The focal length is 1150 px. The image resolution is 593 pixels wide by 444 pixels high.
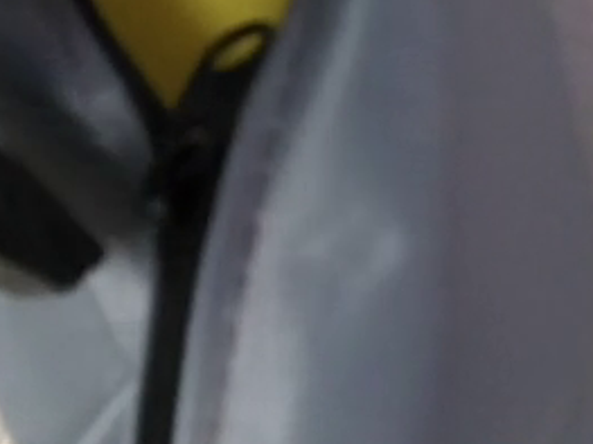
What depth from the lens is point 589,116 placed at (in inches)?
7.65

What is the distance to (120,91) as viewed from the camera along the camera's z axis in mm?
110

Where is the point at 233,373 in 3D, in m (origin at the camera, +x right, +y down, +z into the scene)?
(-0.005, 0.012, 0.089)

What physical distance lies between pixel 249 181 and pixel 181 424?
0.020m

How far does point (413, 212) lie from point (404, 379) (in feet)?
0.043

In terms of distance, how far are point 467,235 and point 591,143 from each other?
0.108 metres

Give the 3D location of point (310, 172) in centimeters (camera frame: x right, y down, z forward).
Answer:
(0.1, -0.4, 9.2)

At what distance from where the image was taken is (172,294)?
3.68 inches

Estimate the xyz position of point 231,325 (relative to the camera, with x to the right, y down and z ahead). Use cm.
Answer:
(-0.5, 0.8, 9.0)

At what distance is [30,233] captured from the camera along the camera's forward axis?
90 millimetres

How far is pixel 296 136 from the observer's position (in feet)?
0.304

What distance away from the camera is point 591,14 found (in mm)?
197

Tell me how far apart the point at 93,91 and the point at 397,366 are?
43 millimetres

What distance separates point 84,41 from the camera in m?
0.113

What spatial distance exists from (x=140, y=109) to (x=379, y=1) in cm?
2.7

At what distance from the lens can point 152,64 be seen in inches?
4.37

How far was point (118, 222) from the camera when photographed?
0.353 ft
